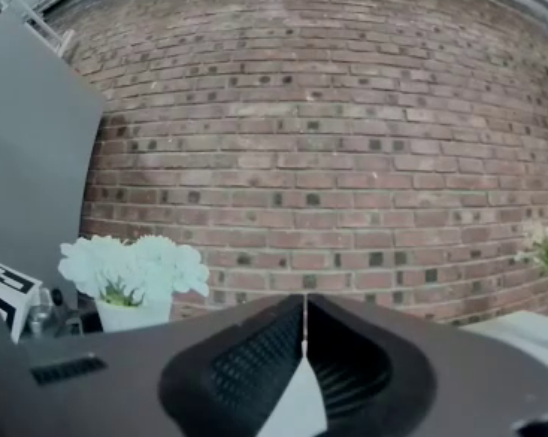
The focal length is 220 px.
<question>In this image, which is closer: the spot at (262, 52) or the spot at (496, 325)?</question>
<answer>spot at (496, 325)</answer>
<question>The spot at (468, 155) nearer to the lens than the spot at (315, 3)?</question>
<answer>Yes.</answer>
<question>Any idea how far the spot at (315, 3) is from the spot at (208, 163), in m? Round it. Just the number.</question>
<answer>0.83</answer>
